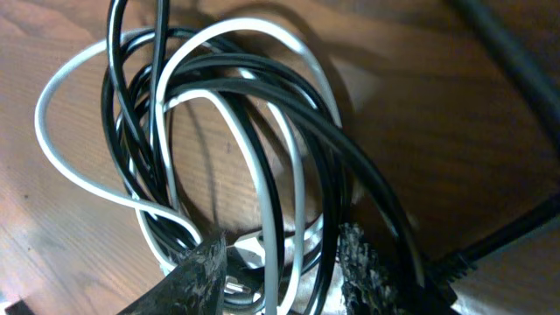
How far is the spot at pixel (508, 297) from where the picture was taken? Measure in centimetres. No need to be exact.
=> about 7cm
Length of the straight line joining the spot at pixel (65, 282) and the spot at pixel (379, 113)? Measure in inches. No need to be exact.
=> about 14in
